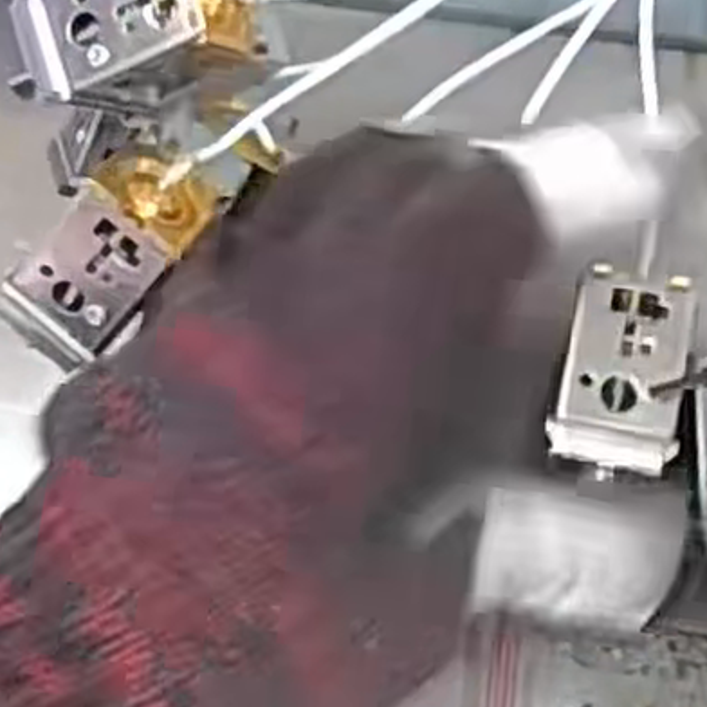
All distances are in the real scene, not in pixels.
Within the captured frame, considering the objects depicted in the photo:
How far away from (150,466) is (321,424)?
3.2 cm

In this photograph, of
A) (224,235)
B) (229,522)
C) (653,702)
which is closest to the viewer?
(229,522)

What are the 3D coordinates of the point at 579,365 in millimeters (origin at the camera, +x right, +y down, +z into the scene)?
(44, 2, 255)

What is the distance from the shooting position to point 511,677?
1.045 ft

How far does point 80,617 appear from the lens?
0.221m

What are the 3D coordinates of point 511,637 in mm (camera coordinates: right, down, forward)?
(37, 67, 319)

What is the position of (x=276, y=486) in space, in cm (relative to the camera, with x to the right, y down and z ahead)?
(-1.2, 2.1, 21.5)

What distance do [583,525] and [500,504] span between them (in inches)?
0.63

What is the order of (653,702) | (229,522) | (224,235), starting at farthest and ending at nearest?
(653,702) → (224,235) → (229,522)

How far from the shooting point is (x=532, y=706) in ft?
1.041

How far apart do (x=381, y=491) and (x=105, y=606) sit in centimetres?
4.9

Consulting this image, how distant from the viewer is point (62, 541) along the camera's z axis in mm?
228

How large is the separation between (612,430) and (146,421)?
8.7 cm

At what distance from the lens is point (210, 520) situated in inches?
8.58

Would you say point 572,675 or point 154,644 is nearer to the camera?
point 154,644

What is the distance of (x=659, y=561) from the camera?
24.2 centimetres

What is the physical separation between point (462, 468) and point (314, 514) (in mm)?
30

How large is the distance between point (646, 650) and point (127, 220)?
0.534 ft

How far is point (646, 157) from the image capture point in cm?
24.1

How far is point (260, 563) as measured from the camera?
215 millimetres

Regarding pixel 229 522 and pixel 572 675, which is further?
pixel 572 675

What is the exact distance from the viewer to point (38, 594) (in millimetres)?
225
